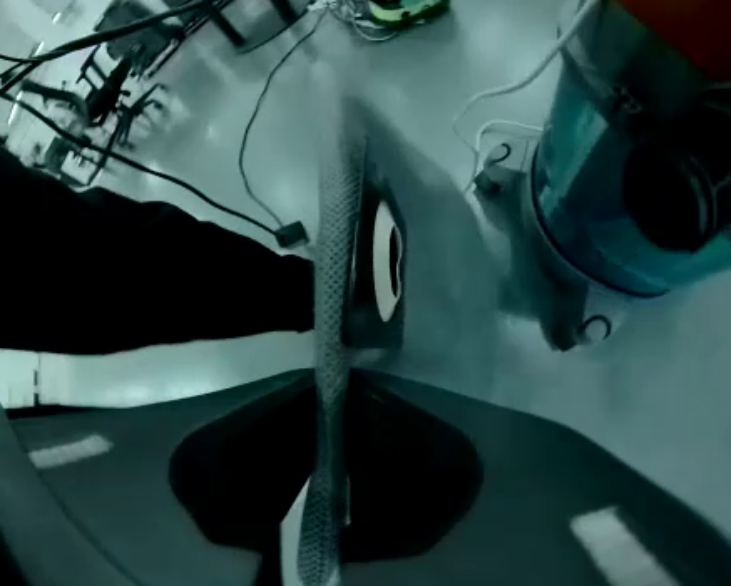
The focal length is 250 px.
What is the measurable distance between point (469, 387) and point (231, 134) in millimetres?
873

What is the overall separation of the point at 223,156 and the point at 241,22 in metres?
1.00

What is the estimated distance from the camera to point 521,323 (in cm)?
34.7

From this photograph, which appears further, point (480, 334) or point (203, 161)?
point (203, 161)

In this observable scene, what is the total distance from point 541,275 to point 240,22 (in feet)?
5.55

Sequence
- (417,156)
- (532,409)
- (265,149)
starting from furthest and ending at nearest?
(265,149) > (417,156) > (532,409)

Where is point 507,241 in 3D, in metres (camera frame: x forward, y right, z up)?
(0.361, 0.220, 0.072)

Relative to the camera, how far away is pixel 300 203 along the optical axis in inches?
19.89

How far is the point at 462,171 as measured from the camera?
390 mm

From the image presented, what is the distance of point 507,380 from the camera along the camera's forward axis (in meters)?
0.35

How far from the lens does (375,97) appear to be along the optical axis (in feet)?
1.53

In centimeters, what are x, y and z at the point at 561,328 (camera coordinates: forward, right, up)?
(32.7, 28.3, -6.1)

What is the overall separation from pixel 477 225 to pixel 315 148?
0.39 m

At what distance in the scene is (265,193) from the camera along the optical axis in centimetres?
54.0

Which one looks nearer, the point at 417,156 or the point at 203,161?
the point at 417,156

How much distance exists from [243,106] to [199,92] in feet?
1.43

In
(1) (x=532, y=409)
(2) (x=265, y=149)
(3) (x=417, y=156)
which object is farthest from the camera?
(2) (x=265, y=149)

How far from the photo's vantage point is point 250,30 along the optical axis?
0.70 metres

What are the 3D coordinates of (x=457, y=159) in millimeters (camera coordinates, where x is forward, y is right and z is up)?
(395, 167, 228)

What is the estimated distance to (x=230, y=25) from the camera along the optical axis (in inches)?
24.37

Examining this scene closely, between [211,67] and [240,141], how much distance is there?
72.0cm

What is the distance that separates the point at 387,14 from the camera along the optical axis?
15.87 inches

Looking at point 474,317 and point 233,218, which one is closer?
point 474,317
